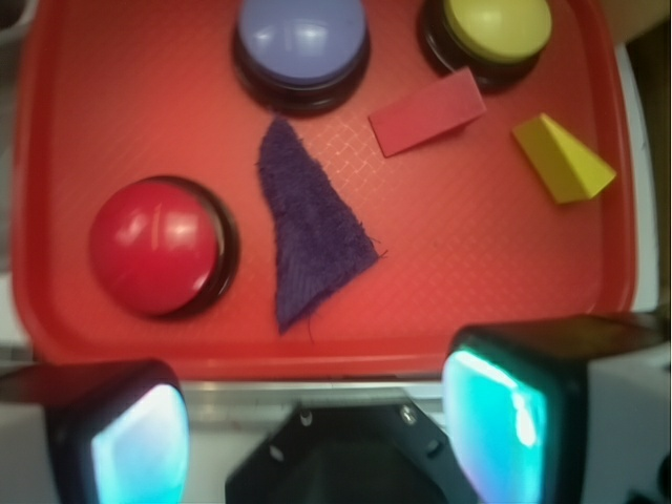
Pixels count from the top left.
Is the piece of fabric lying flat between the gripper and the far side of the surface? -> Yes, it is.
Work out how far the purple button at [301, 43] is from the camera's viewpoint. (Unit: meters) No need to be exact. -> 0.19 m
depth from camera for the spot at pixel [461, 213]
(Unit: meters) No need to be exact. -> 0.23 m
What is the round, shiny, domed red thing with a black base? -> A push button
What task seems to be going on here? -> A gripper is held open over a red tray of small objects, perhaps to pick one up or press a button.
